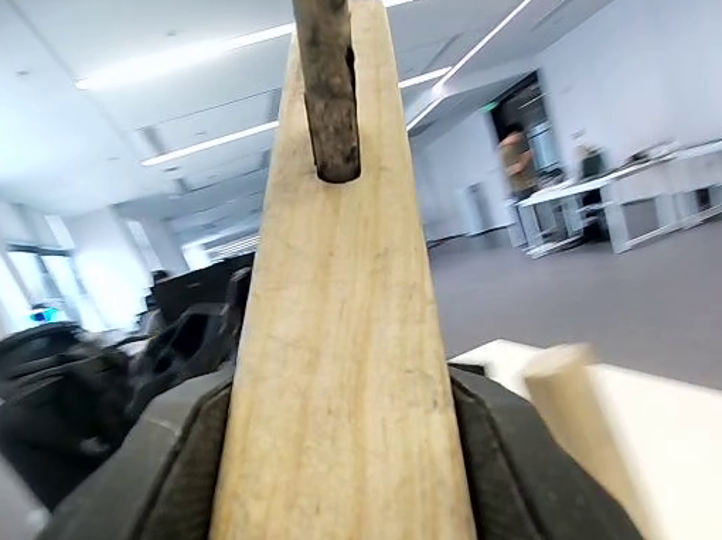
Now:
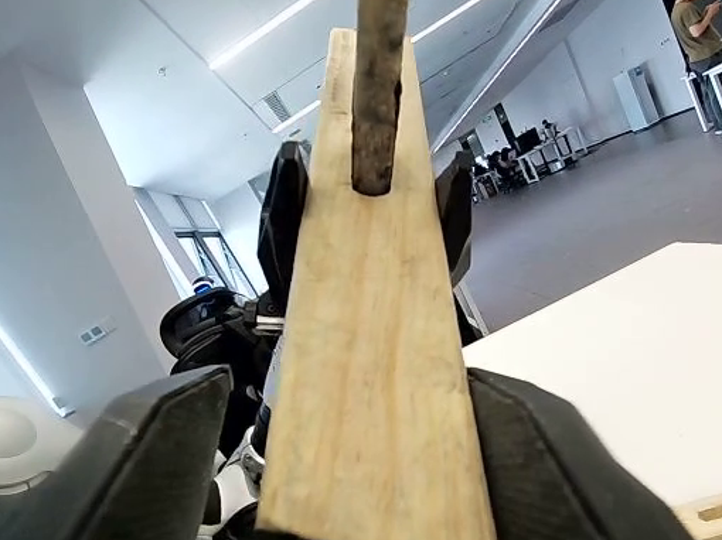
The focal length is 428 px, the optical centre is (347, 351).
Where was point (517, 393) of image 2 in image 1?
on the gripper
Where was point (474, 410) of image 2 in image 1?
on the gripper
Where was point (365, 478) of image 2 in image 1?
moved
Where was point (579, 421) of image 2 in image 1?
on the gripper
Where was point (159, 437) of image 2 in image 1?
on the gripper
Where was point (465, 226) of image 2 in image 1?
moved
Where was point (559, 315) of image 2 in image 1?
hidden
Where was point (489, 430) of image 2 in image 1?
on the gripper
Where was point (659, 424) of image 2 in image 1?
hidden
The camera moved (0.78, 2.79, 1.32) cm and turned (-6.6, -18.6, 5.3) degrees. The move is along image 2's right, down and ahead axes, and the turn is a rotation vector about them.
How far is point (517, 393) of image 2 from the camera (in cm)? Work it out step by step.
Match in image 1: it moves with the camera, so can't triangulate
Depth ≈ 7.5 cm
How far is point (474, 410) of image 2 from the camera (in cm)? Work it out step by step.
Match in image 1: it moves with the camera, so can't triangulate
Depth ≈ 8.3 cm
